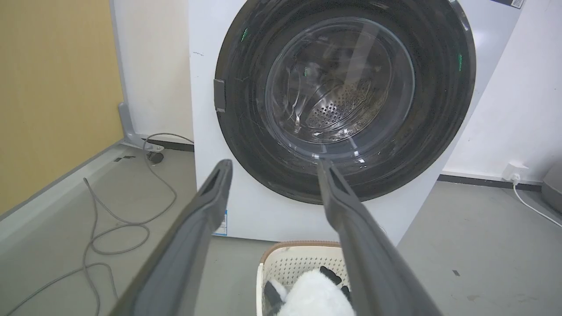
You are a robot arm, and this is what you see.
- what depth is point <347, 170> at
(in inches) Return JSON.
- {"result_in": 20.3}
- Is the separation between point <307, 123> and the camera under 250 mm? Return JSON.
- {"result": false}
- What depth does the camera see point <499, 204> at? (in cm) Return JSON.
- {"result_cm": 99.9}
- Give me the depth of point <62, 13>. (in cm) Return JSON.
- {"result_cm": 63.2}
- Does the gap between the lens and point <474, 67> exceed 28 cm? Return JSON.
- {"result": true}
